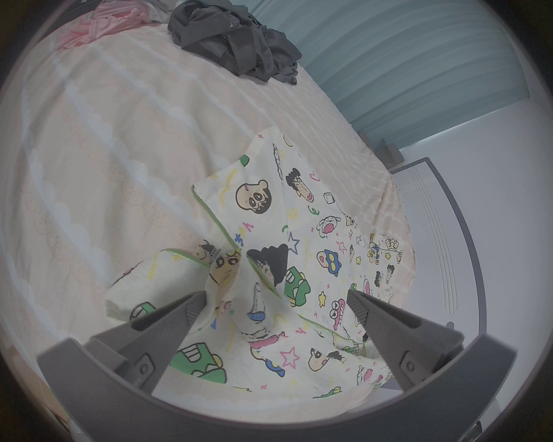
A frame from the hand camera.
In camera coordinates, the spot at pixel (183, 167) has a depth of 12.5 cm.
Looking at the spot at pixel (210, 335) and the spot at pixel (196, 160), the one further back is the spot at pixel (196, 160).
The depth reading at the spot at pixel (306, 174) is 25.4 cm.
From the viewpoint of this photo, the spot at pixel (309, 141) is 32.5 cm away.
